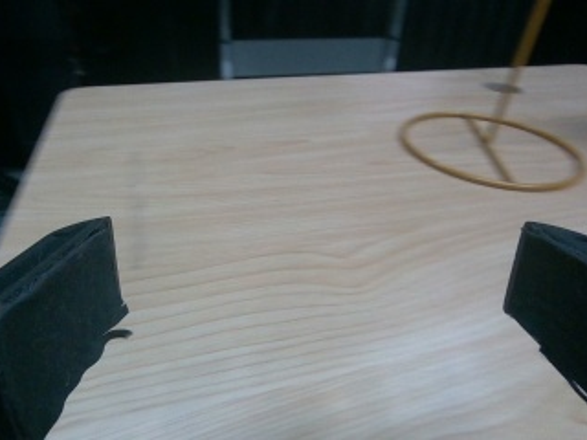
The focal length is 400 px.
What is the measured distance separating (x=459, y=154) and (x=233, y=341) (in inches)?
11.02

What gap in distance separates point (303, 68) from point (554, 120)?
58.80 inches

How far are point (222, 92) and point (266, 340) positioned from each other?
360mm

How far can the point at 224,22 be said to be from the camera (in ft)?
5.140

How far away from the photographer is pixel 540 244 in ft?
0.278

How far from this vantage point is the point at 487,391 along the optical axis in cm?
17.5

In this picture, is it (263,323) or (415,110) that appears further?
(415,110)

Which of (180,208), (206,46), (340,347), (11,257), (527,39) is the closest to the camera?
(340,347)

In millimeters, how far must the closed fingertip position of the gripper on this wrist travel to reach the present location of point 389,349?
102

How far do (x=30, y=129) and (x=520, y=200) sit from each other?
1.358 m

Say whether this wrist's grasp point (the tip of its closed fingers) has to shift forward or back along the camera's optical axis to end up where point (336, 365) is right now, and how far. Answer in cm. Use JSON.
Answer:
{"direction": "forward", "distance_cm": 6.7}

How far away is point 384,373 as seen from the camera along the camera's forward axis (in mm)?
179

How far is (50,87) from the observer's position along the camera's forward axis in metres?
1.173

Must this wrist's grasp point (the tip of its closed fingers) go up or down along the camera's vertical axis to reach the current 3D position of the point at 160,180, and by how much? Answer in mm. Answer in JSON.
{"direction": "up", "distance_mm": 38}

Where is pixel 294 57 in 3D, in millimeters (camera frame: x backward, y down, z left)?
(-1767, -720, -3)

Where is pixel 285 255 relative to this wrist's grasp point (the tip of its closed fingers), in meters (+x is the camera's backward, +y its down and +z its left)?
(-0.126, 0.014, 0.009)

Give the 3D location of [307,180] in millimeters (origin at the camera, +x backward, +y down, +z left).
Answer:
(-315, -31, -10)

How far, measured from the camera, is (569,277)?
0.257 ft

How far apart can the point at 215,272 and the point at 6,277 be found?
6.53 inches

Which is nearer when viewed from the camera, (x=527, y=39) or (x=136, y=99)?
(x=527, y=39)

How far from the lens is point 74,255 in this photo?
0.071 m

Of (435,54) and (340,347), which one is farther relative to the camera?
(435,54)

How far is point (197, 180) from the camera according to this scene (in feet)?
1.002

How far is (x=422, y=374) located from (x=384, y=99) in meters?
0.374

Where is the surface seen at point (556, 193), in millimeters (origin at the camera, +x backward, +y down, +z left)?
(-321, -21, -207)

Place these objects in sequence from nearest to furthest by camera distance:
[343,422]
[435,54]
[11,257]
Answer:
[343,422] → [11,257] → [435,54]

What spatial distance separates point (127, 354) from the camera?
0.584 ft
